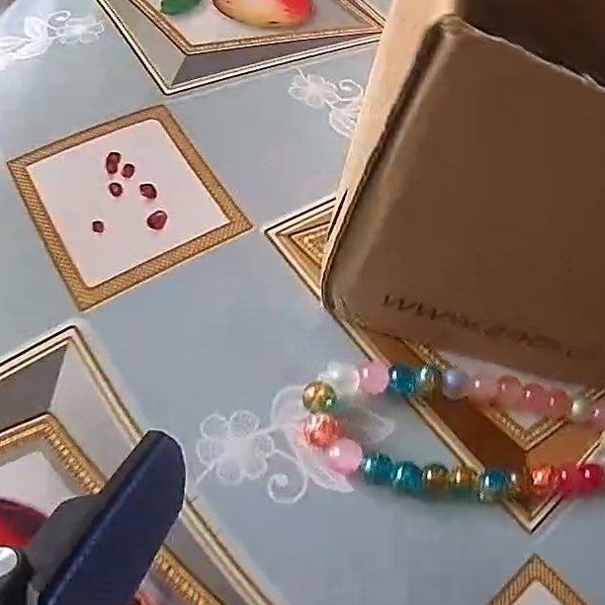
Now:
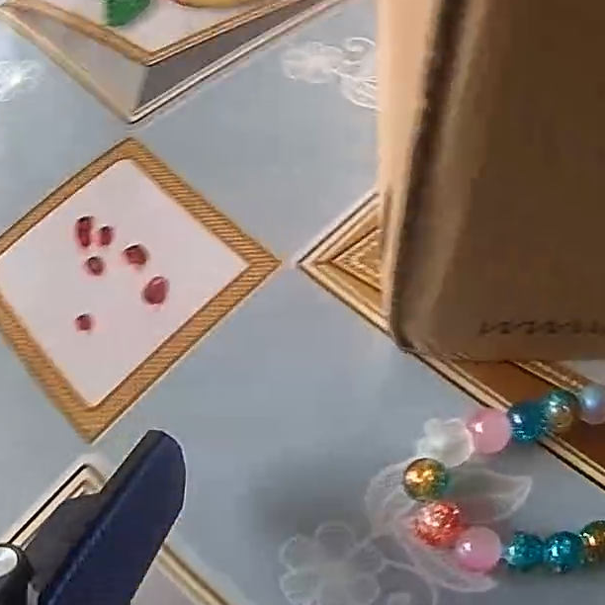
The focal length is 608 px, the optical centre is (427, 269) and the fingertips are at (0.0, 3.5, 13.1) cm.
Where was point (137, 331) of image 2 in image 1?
[137, 244]
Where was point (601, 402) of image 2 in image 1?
[459, 383]
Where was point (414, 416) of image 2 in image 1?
[321, 357]
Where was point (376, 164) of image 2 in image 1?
[339, 178]
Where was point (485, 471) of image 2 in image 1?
[363, 408]
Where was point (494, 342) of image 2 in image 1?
[391, 316]
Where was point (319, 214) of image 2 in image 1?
[290, 199]
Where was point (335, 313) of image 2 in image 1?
[283, 272]
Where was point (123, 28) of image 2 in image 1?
[173, 17]
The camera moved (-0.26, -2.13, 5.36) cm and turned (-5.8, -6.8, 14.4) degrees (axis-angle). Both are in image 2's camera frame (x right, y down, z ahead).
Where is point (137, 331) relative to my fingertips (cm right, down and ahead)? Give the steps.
Match in image 1: (137, 244)
Lens distortion: noticeable, but triangulation still works here
Corrected for the turn = (137, 244) rotated by (5.8, 6.8, -14.4) degrees = (215, 246)
Disparity in y = 246 − 331 = -85 px
Pixels from centre = 246 − 269 = -23 px
Depth = (focal length × move down − pixels from centre × move ahead) ÷ disparity = (608 × (-2.13) − (-23) × 5.36) ÷ (-85) = (-1295.04 − (-123.28)) ÷ (-85) = -1171.76 ÷ (-85) = 13.8 cm
Right of the camera ≈ -7.1 cm
Down from the camera ≈ 1.6 cm
From the fingertips = (right, down, depth) − fingertips = (-7.1, 1.6, 13.8) − (0.0, 3.5, 13.1) = (-7.1, -1.9, 0.7) cm
Between the fingers? no
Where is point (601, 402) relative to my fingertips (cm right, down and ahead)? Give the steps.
Match in image 1: (459, 383)
Lens distortion: small
Corrected for the turn = (459, 383) rotated by (5.8, 6.8, -14.4) degrees = (550, 302)
Disparity in y = 302 − 402 = -100 px
Pixels from centre = 302 − 269 = 33 px
Depth = (focal length × move down − pixels from centre × move ahead) ÷ disparity = (608 × (-2.13) − 33 × 5.36) ÷ (-100) = (-1295.04 − 176.88) ÷ (-100) = -1471.92 ÷ (-100) = 14.7 cm
Right of the camera ≈ 4.4 cm
Down from the camera ≈ 3.4 cm
From the fingertips = (right, down, depth) − fingertips = (4.4, 3.4, 14.7) − (0.0, 3.5, 13.1) = (4.4, -0.1, 1.6) cm
Between the fingers? no
